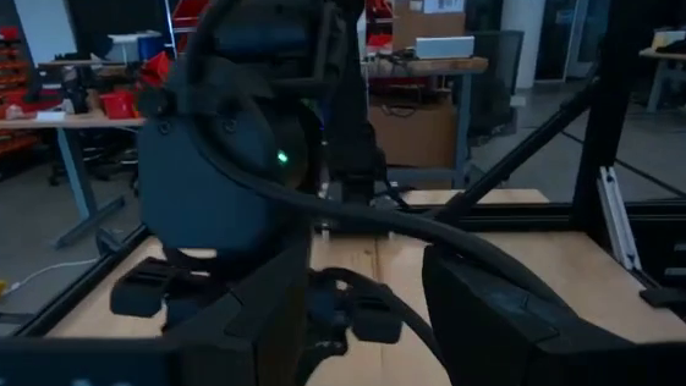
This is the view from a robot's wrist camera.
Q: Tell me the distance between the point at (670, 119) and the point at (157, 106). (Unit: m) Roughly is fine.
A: Roughly 6.06 meters in a straight line.
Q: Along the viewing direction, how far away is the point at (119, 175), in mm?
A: 3496 millimeters from the camera.
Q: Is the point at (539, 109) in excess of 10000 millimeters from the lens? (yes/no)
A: No.
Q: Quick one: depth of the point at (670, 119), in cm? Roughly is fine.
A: Roughly 469 centimeters.
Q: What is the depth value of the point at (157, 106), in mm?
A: 155 millimeters from the camera.
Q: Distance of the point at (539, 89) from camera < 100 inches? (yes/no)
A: No.
